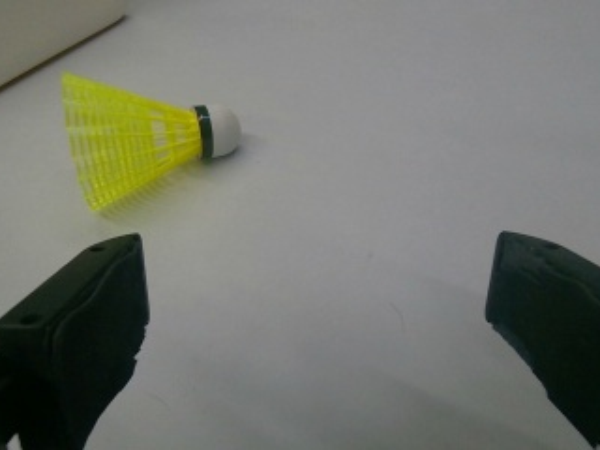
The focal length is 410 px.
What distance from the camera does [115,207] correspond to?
198mm

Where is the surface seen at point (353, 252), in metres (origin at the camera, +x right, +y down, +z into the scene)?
(0.020, 0.010, 0.158)

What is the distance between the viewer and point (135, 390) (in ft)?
0.427

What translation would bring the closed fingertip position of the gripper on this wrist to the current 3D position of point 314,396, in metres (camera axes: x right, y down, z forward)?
(0.000, 0.045, 0.009)

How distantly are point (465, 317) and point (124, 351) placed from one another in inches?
4.04

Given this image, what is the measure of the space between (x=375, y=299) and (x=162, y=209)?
0.110m

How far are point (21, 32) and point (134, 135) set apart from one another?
0.243 m

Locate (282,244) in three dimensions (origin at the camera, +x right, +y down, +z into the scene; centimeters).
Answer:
(-0.7, 0.8, 16.5)

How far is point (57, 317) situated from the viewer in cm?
6.0

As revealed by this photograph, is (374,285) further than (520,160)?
No

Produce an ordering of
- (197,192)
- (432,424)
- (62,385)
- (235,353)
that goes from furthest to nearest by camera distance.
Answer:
(197,192)
(235,353)
(432,424)
(62,385)

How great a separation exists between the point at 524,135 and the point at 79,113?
19.8cm

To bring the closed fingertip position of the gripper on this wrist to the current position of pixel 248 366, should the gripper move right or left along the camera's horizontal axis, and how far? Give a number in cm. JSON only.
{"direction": "left", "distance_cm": 2.1}

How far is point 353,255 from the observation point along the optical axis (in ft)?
0.514

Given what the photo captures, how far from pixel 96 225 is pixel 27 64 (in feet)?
0.801

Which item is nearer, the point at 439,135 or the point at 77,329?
the point at 77,329

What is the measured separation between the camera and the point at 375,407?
117 mm

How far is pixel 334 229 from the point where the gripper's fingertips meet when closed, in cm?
5.6

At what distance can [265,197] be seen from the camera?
18.7cm

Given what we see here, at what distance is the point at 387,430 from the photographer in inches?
4.43

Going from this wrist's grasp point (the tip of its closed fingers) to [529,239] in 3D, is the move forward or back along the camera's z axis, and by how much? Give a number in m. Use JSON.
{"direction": "back", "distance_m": 0.024}

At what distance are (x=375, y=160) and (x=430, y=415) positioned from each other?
0.116m

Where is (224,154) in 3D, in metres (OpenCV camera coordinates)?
(-0.039, -0.036, 0.209)

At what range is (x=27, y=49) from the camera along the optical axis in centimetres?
33.3

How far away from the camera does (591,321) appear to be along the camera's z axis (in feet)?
0.225

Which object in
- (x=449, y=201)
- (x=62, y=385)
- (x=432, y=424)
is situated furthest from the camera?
(x=449, y=201)

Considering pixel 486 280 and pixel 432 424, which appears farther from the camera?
pixel 486 280
